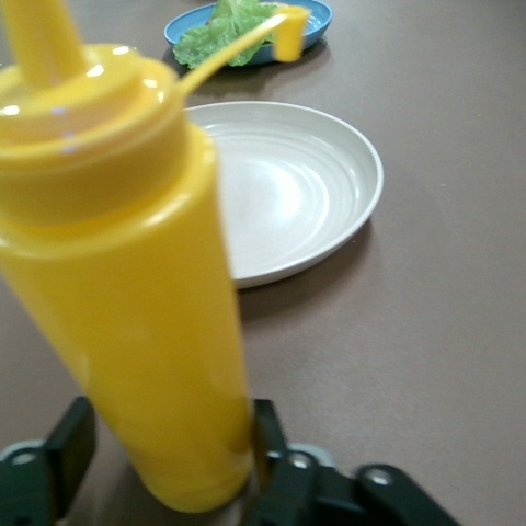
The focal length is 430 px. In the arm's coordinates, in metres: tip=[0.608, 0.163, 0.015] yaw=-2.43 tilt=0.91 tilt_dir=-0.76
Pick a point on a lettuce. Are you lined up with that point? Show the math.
Lettuce: pixel (236, 16)
Where the gripper would land if lowered straight down: (175, 419)
Error right in the picture ≈ 0.056 m
Error up in the picture ≈ 0.425 m
Picture right, in the arm's axes = (cos(yaw), sin(yaw)) = (cos(-2.43), sin(-2.43)) = (-0.757, -0.653)
Picture up, in the arm's axes = (-sin(yaw), cos(yaw)) = (0.653, -0.757)
Move = error right · picture right + error up · picture up = 0.056 · (-0.757, -0.653) + 0.425 · (0.653, -0.757) = (0.235, -0.358) m
New position = tip + move = (0.608, 0.163) + (0.235, -0.358) = (0.843, -0.195) m
Length of the move = √(0.235² + (-0.358)²) = 0.428 m
Lined up (within 0.02 m)? 0.428 ≥ 0.02, so no
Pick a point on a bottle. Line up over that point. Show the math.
Bottle: pixel (92, 213)
Where the gripper would land if lowered straight down: (175, 419)
Error right in the picture ≈ 0.009 m, after correcting for the viewing angle (in raw pixels, the point is left of the landing spot)
Error up in the picture ≈ -0.022 m, after correcting for the viewing angle (in raw pixels, the point is above the landing spot)
Picture right, in the arm's axes = (cos(yaw), sin(yaw)) = (cos(-2.43), sin(-2.43)) = (-0.757, -0.653)
Picture up, in the arm's axes = (-sin(yaw), cos(yaw)) = (0.653, -0.757)
Move = error right · picture right + error up · picture up = 0.009 · (-0.757, -0.653) + (-0.022) · (0.653, -0.757) = (-0.021, 0.011) m
New position = tip + move = (0.608, 0.163) + (-0.021, 0.011) = (0.587, 0.174) m
Length of the move = √((-0.021)² + 0.011²) = 0.024 m
Lined up to begin with (within 0.02 m)? 0.024 ≥ 0.02, so no
